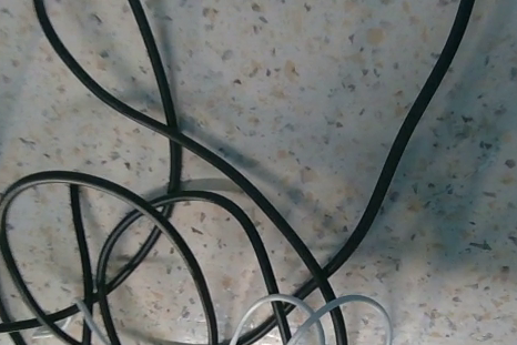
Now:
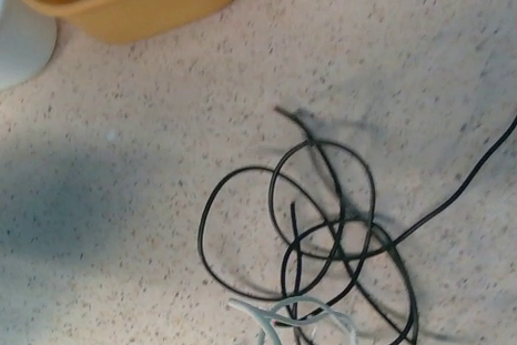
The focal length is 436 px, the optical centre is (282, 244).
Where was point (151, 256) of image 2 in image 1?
out of view
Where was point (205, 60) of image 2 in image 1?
out of view
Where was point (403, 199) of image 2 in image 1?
[351, 67]
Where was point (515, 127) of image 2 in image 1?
out of view
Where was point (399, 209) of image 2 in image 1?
[348, 93]
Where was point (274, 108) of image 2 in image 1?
out of view
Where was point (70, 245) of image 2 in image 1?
out of view
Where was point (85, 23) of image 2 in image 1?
out of view
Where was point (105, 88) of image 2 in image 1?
out of view
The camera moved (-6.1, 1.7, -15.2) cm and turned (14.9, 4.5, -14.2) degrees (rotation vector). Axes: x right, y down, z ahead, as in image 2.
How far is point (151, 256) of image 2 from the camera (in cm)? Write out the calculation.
Match in image 1: out of view, so can't triangulate
Depth by eye: about 31.7 cm
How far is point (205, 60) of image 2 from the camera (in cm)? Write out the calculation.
Match in image 1: out of view, so can't triangulate
Depth by eye: about 31.9 cm
